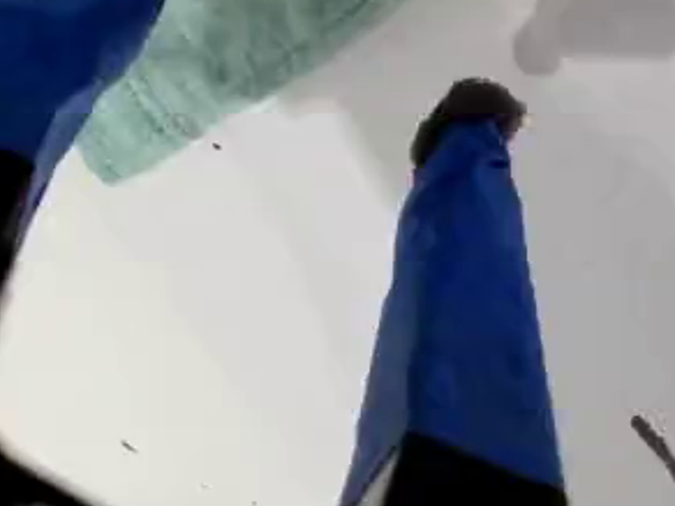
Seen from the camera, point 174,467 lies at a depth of 0.24 metres.
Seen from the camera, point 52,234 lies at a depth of 0.21 metres.
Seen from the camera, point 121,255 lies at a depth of 0.21 metres.
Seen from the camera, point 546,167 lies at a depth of 0.16 metres.
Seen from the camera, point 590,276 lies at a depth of 0.16 metres.
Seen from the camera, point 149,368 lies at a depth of 0.22 metres.
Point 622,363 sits 0.17 metres from the camera.
